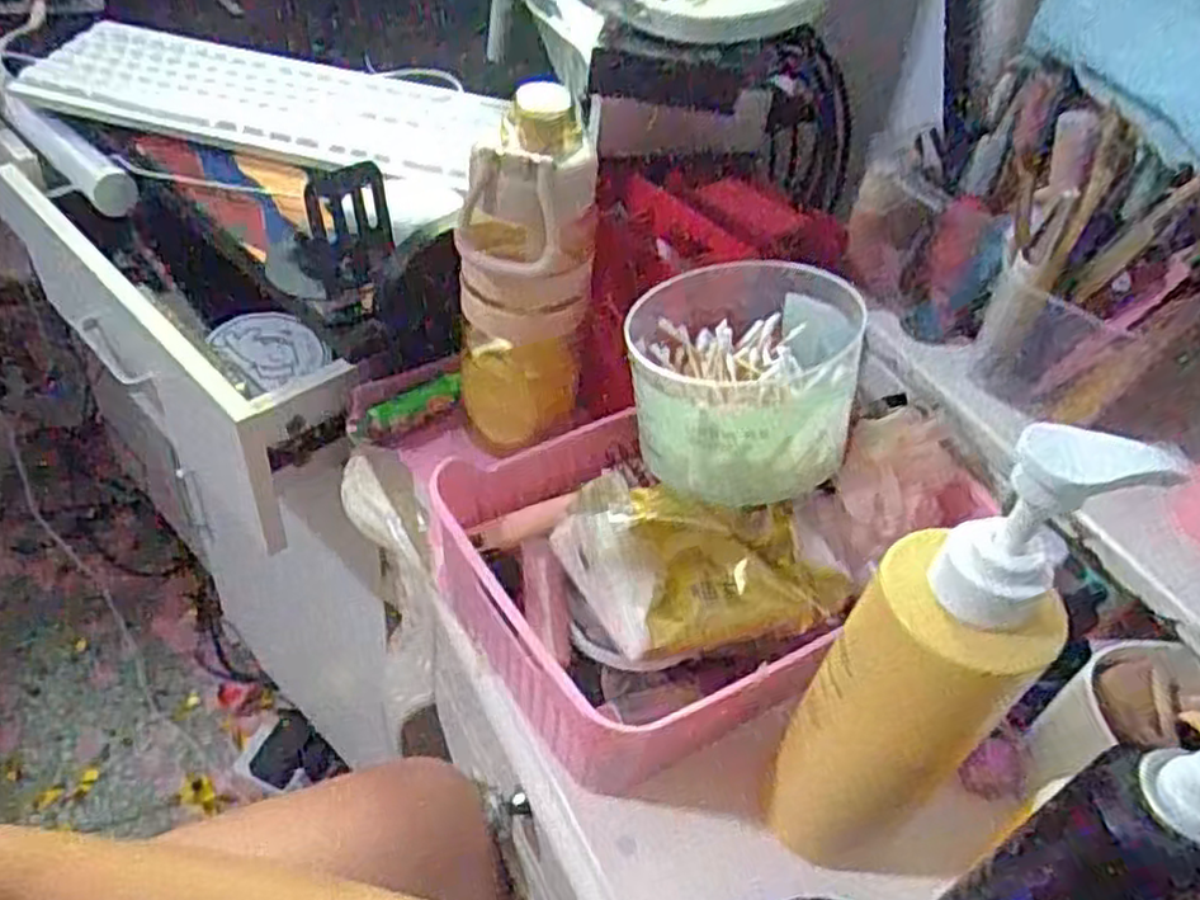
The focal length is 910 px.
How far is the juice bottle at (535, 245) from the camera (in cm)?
53.4
